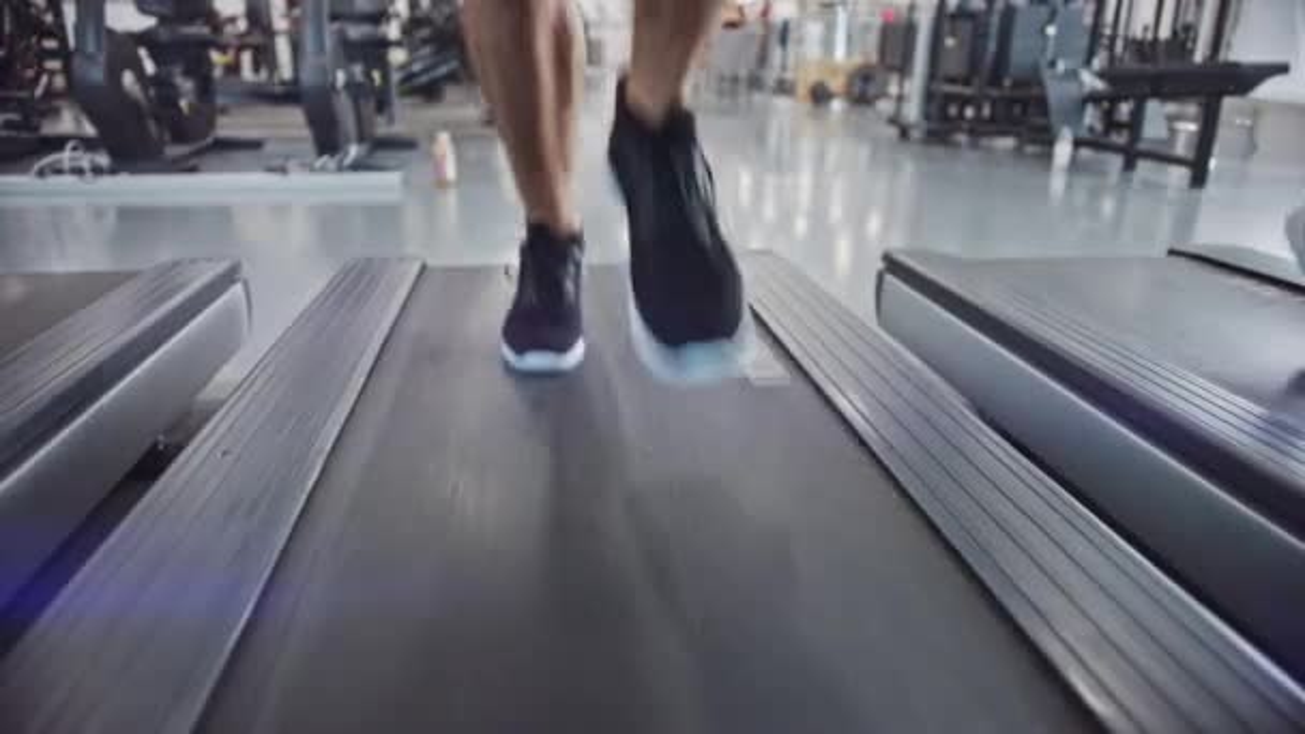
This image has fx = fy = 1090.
**Longest side of the black running shoe at pixel column 677, row 252 — how long (centimetres)? Tell me briefly.**
It's 28.0 centimeters long.

**Work out how far the black running shoe at pixel column 677, row 252 is from the camera's viewpoint. (Unit: centimetres) Tell me briefly.**
Around 96.8 centimeters.

**Depth estimate for the white shoe sole at pixel column 692, row 353, please. (Unit: centimetres) Tell me briefly.**
I'd say 100.2 centimeters.

